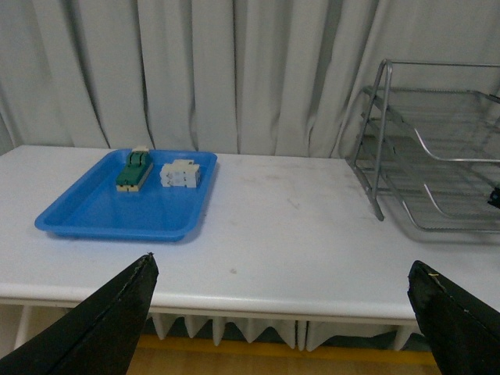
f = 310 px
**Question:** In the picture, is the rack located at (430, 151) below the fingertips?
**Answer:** no

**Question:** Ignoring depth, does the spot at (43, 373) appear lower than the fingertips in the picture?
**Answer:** yes

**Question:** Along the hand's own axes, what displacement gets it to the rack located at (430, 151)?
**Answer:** 25.8 cm right, 10.8 cm down, 34.9 cm forward

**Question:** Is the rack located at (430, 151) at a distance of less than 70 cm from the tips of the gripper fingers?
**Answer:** yes

